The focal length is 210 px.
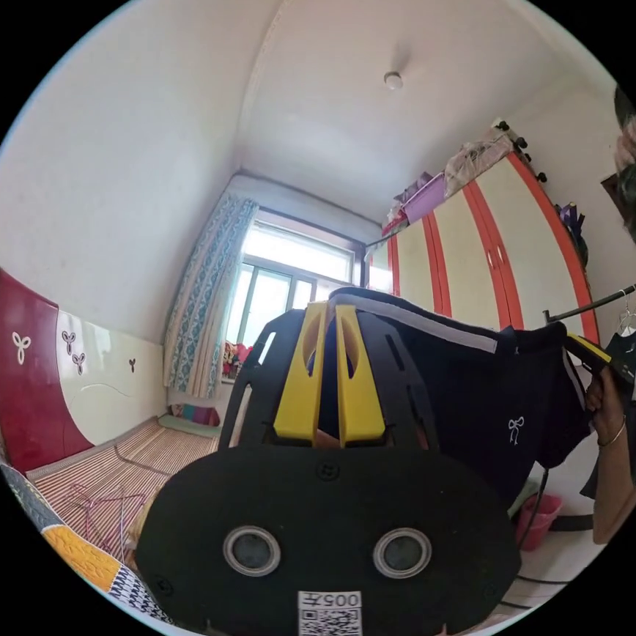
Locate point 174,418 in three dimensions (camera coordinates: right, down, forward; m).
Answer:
(-1.220, 0.844, 1.385)

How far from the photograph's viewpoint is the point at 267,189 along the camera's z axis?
7.377 ft

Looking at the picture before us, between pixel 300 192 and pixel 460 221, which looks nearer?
pixel 460 221

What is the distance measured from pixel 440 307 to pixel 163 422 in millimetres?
2245

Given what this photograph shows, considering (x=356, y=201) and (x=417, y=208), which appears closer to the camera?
(x=417, y=208)

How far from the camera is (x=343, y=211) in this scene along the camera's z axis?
2.578 metres

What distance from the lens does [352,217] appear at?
2.609 metres

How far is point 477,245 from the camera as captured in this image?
1.050 metres

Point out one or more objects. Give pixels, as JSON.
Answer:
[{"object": "woven bed mat", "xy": [101, 470]}, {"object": "pink bin", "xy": [538, 519]}, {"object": "bright window", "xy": [284, 294]}, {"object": "dark blue short-sleeve shirt", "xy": [489, 396]}]

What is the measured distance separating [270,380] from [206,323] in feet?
6.251

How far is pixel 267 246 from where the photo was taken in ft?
7.882

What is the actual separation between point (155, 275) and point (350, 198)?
231.7cm

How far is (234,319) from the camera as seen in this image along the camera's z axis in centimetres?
212.8

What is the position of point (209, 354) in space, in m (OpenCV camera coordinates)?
(-0.937, 0.314, 1.639)

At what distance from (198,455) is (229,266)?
1.645 meters

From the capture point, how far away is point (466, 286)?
1.111 meters

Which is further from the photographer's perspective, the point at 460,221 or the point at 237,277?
the point at 237,277

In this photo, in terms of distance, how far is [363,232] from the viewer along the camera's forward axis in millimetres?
2625
